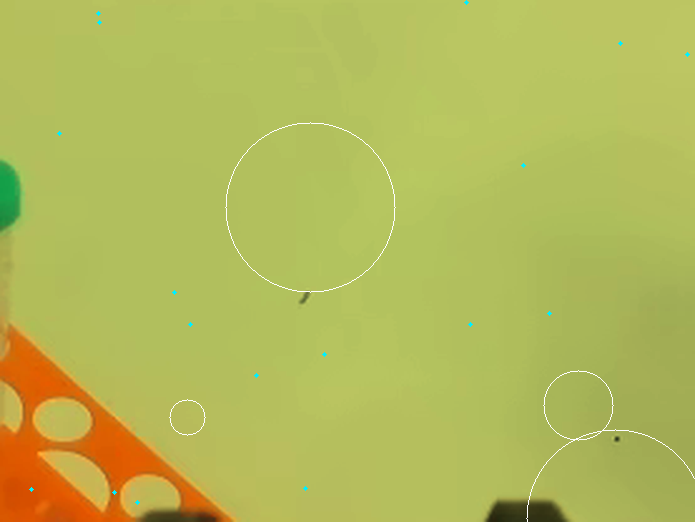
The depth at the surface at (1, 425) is 16.4 in.
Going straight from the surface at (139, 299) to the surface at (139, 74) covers 5.0 in.
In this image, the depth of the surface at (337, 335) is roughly 19.8 in.
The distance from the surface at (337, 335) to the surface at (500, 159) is 5.1 in.
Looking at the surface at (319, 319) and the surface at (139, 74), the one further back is the surface at (139, 74).
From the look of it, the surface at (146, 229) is 20.5 in from the camera.
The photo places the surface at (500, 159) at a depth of 23.5 in.
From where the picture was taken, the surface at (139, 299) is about 19.5 in away.
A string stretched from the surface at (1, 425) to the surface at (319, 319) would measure 5.0 in.
